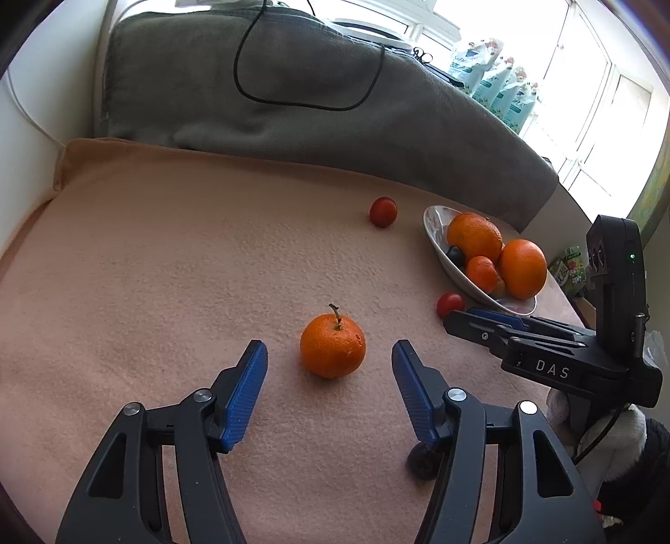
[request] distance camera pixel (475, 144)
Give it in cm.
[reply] 30.9cm
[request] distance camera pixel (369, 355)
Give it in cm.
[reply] 16.0cm
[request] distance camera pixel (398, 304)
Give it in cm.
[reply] 20.3cm
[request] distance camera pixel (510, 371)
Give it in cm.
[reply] 10.9cm
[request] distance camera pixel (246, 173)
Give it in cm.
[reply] 26.3cm
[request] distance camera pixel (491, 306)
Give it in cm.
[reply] 20.9cm
